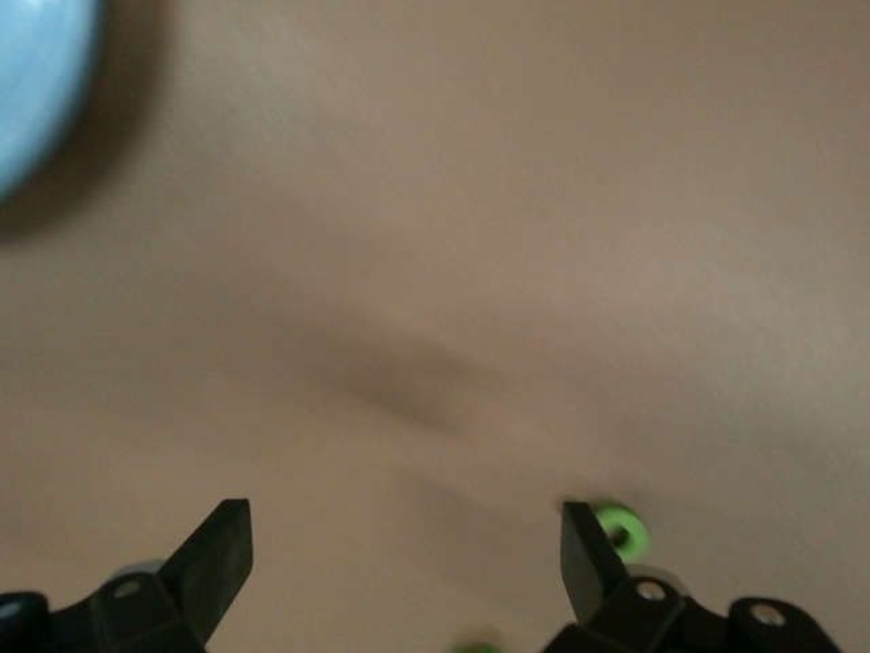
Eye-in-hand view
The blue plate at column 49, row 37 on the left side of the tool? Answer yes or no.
Yes.
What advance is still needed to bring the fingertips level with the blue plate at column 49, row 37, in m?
0.032 m.
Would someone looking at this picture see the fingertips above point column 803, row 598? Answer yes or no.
Yes.
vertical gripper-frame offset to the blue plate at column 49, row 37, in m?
Up: 0.163 m.
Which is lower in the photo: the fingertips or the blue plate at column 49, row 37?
The fingertips.
